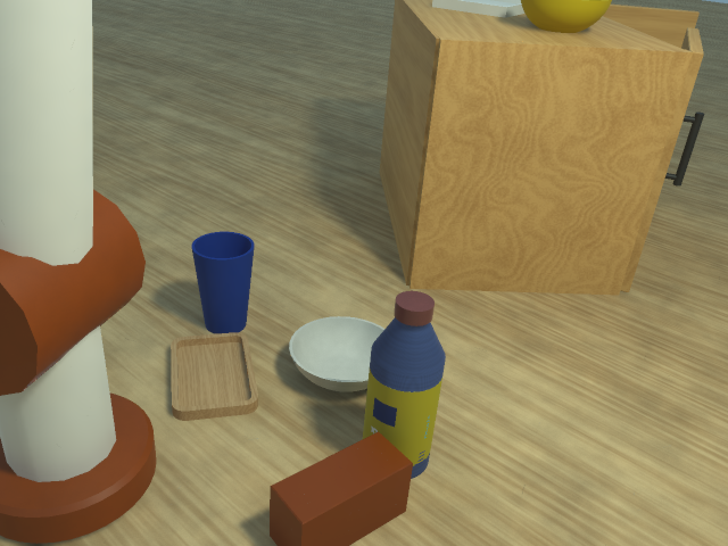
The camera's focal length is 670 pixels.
The distance from the camera to the cup at pixel (224, 279) is 68.1 cm.
Between the bowl at pixel (336, 352) and the tray at pixel (212, 377), the distance is 13.2 cm.
The distance from the cup at pixel (224, 279) to the block at pixel (341, 496) is 28.9 cm.
When the tray at pixel (212, 377) and the block at pixel (341, 496) are compared by camera distance, the farther is the tray.
The direct distance between the spot at (395, 350) and the spot at (383, 506) works out to 11.9 cm.
Going straight from the spot at (66, 498) to the spot at (357, 439) covers 24.5 cm.
